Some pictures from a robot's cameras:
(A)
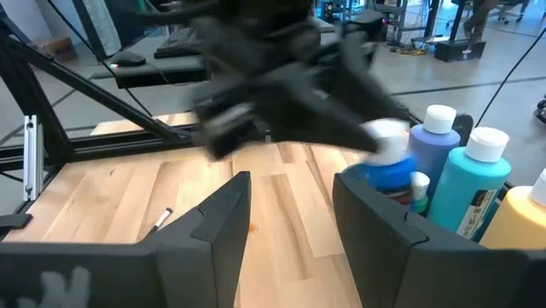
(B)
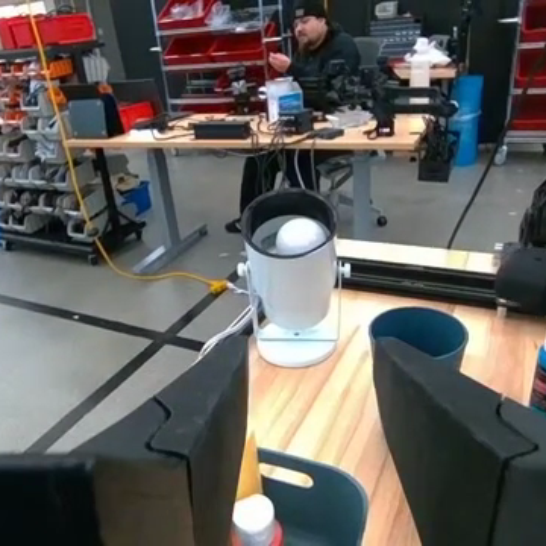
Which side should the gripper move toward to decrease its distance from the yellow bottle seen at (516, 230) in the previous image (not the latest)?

right

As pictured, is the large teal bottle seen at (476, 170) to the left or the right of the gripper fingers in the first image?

right

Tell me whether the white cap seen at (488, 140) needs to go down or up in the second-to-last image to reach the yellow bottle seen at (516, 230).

down

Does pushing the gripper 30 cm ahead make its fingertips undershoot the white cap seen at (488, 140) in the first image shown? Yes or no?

no

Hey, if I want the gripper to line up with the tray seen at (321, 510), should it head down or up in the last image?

down

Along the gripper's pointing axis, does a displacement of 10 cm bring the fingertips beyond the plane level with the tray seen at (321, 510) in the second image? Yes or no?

no

